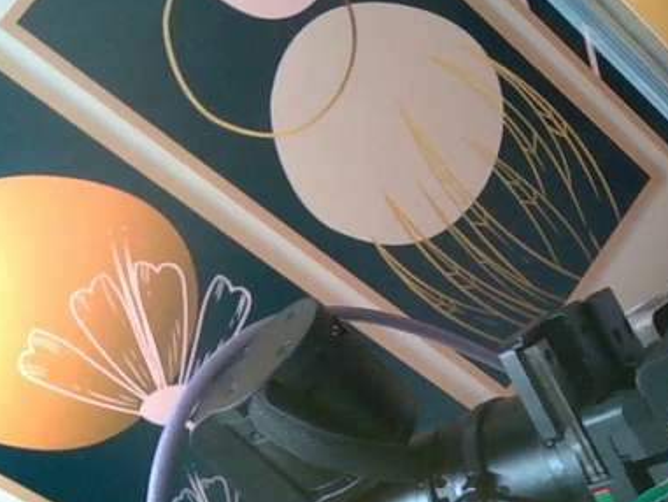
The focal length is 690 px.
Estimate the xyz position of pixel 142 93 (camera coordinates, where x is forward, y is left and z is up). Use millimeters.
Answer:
(687, 178, 147)

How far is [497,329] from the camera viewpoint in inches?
30.18

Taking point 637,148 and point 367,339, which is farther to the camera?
point 637,148

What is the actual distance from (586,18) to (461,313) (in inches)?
14.05

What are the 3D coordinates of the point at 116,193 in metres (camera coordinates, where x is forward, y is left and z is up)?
(0.685, 0.203, 0.052)

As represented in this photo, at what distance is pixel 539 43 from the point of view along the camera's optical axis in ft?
2.505

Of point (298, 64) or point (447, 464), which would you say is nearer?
point (447, 464)

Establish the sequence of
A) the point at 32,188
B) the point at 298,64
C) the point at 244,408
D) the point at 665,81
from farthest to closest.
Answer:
the point at 665,81 → the point at 298,64 → the point at 32,188 → the point at 244,408

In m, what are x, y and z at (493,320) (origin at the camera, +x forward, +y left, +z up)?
(0.765, -0.181, -0.078)

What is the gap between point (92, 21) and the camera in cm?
67.6

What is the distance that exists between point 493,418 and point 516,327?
0.549 m

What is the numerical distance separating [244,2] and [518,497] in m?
0.596

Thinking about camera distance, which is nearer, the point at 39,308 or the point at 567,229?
the point at 39,308

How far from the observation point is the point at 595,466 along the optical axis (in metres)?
0.205

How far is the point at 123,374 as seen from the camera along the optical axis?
0.692 m

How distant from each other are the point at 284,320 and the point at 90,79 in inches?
19.45

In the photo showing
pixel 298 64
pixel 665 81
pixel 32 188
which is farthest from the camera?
pixel 665 81

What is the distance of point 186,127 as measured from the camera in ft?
2.284

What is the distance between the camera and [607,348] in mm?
230

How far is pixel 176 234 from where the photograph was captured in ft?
2.288

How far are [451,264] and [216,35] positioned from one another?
13.04 inches

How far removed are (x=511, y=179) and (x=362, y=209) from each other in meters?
0.174

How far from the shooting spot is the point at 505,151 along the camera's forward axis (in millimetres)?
761
